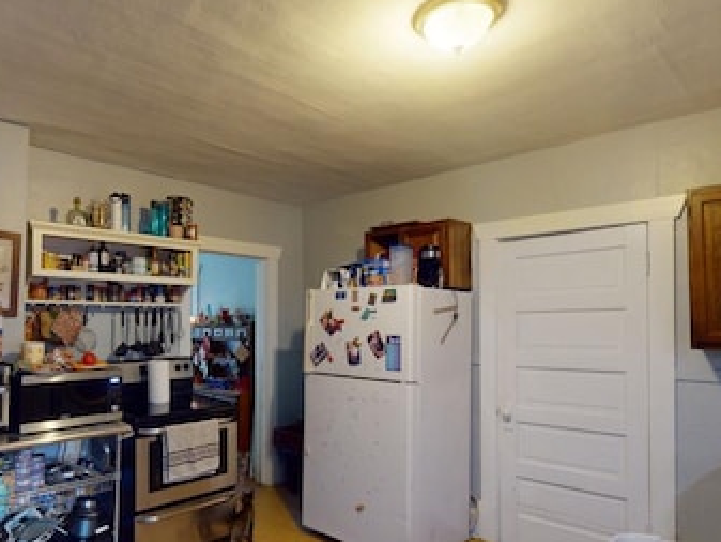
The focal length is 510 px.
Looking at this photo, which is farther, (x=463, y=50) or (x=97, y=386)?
(x=97, y=386)

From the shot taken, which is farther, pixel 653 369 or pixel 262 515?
pixel 262 515

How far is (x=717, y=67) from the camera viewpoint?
2497 mm

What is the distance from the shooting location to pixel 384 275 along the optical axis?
3.24 metres

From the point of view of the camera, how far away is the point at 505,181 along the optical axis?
3.53 metres

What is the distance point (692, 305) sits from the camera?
8.91ft

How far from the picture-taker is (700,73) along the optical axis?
2.55 metres

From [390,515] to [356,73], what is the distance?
7.56 ft

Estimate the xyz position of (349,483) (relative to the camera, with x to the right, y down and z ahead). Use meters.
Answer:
(-0.09, 1.30, 3.07)

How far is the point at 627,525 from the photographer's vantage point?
298 centimetres

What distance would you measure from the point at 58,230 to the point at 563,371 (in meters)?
3.07

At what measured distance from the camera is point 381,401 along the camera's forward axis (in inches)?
117

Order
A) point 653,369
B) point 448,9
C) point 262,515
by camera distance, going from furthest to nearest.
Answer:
point 262,515, point 653,369, point 448,9

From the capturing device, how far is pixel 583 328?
10.5 ft

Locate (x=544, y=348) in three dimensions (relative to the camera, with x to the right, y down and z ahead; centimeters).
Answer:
(105, 48, 332)

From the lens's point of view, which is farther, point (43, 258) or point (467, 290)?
point (467, 290)

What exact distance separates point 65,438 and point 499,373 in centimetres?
259

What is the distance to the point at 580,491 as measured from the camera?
314 cm

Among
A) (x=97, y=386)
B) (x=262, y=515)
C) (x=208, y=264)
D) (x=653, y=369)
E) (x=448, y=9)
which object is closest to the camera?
(x=448, y=9)

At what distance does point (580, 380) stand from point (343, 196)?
2.20 metres

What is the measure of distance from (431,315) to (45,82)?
7.53 feet

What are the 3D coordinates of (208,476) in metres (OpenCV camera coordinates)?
(-0.94, 1.27, 2.93)

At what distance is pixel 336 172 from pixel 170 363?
1746mm
